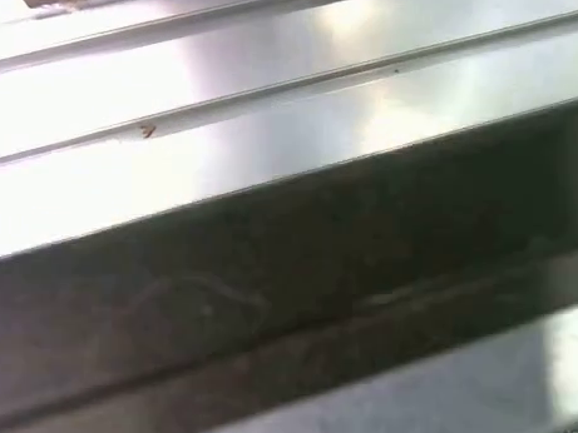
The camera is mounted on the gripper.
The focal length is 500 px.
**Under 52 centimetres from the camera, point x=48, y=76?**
Yes

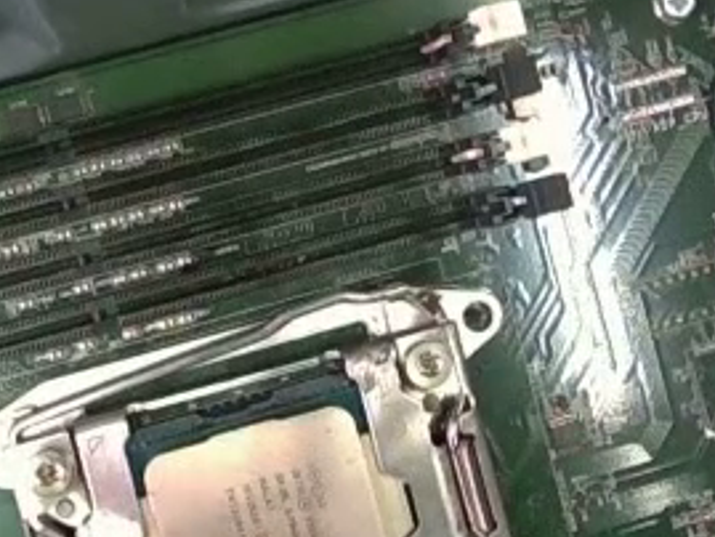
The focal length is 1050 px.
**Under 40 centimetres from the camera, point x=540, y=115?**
Yes

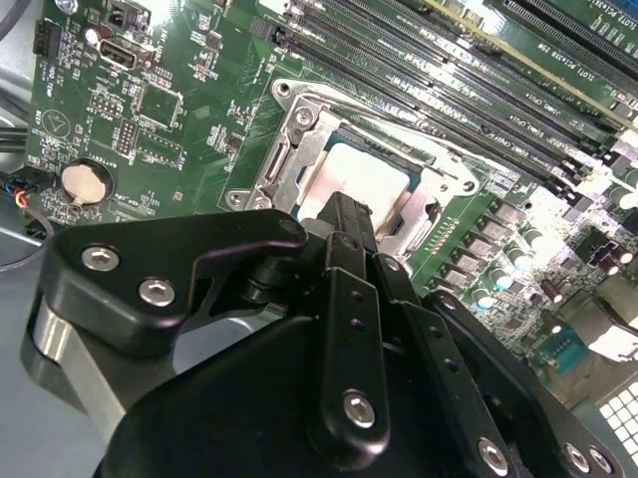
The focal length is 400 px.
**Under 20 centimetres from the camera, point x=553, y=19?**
Yes

